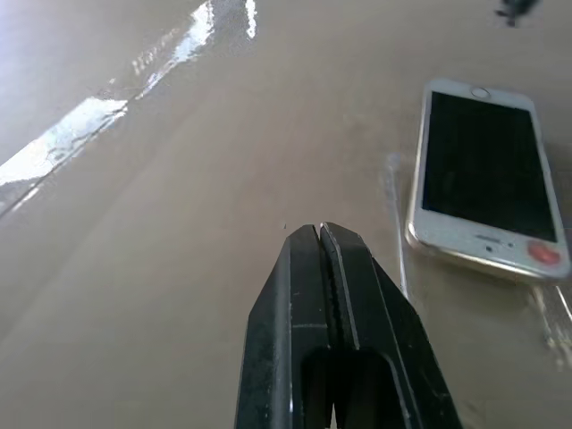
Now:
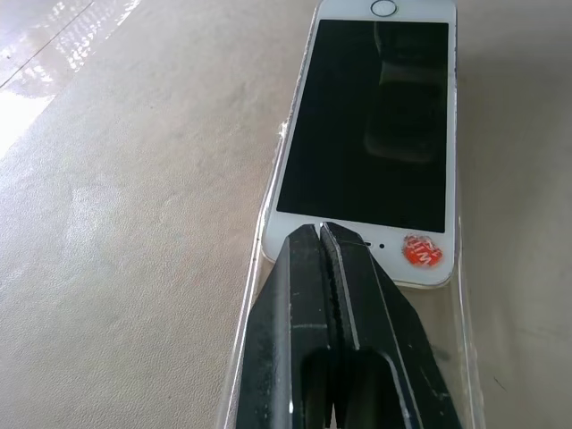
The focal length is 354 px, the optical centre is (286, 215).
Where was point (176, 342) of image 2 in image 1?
hidden
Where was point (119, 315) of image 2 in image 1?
hidden
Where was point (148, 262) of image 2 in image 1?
hidden
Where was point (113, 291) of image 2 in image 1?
hidden
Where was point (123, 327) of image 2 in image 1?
hidden
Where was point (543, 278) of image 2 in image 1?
out of view
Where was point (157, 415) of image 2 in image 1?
hidden
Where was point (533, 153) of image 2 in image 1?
out of view
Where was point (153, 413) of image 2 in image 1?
hidden
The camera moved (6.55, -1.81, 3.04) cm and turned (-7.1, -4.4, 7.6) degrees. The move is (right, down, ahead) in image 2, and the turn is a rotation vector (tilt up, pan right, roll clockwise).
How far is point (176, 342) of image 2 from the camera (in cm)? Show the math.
Match in image 1: hidden, so can't triangulate
Depth by eye ≈ 9.2 cm
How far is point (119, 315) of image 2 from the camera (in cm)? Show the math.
Match in image 1: hidden, so can't triangulate
Depth by eye ≈ 9.8 cm
